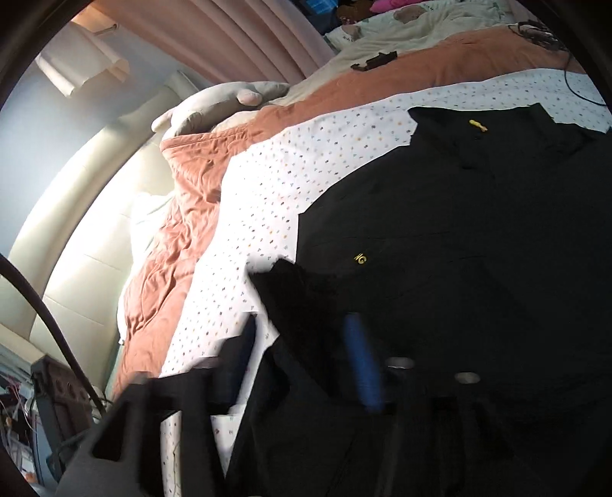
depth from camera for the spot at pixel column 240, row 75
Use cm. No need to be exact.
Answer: 105
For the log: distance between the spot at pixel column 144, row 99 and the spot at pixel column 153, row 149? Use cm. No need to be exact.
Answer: 44
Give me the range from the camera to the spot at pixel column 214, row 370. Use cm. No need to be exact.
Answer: 7
